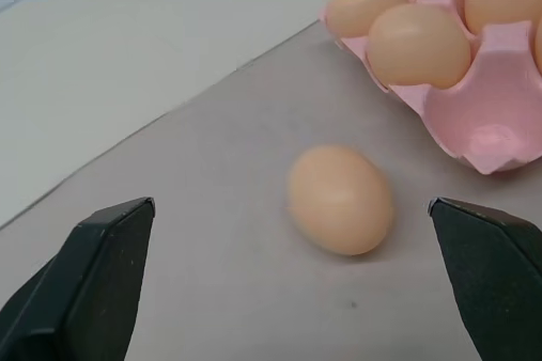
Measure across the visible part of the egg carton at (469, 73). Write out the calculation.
True span ≈ 5.7 cm
Edge pixels: (423, 121), (519, 22)
Apparent span = sqrt((519 - 423)^2 + (121 - 22)^2) = 138 px
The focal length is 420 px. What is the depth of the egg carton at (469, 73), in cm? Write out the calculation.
Distance = focal length * true span / apparent span = 420 * 5.7 / 138 = 17.3 cm
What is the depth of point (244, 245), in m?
0.193
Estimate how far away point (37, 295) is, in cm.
6.3
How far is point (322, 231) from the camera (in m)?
0.162
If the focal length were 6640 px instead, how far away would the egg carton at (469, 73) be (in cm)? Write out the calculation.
Distance = focal length * true span / apparent span = 6640 * 5.7 / 138 = 274.3 cm
